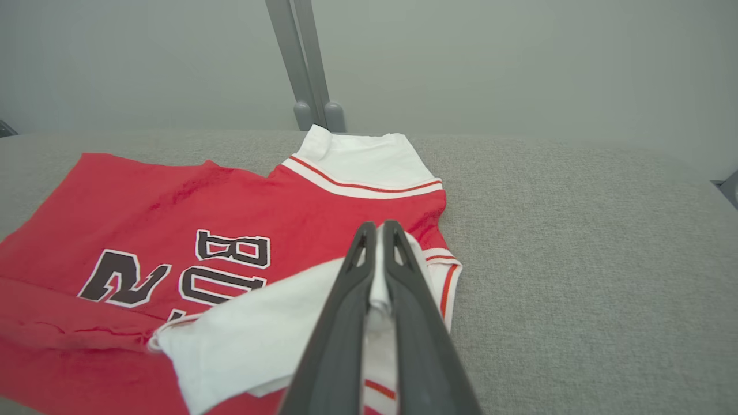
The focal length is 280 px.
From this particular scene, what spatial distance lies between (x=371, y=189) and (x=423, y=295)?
19.7cm

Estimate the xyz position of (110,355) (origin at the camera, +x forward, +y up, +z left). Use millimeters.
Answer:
(184, -101, 175)

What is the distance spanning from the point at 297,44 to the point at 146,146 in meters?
0.324

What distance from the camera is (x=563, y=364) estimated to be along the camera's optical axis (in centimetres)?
17.4

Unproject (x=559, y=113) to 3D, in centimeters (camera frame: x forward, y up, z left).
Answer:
(56.1, 18.6, -38.2)

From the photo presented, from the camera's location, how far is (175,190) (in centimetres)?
25.9

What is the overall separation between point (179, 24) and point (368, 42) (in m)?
0.358

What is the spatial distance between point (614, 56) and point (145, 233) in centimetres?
70.9

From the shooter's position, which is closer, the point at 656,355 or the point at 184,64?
the point at 656,355

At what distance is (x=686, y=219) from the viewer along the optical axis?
245mm

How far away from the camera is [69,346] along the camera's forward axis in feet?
0.585

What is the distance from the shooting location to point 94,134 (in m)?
0.380

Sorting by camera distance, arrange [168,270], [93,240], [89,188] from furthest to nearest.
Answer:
1. [89,188]
2. [93,240]
3. [168,270]

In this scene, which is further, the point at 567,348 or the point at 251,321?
the point at 567,348

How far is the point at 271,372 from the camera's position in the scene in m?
0.108

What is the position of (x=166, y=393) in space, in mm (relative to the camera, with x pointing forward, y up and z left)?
(171, -117, 125)

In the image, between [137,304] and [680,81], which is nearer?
[137,304]

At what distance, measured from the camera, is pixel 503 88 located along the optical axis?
53.8cm

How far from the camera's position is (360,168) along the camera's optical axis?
28.9cm

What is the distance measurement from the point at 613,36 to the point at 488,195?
43.1cm

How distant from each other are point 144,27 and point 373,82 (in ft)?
1.496

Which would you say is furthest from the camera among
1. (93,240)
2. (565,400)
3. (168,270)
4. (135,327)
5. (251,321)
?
(93,240)

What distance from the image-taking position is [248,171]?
0.277 metres
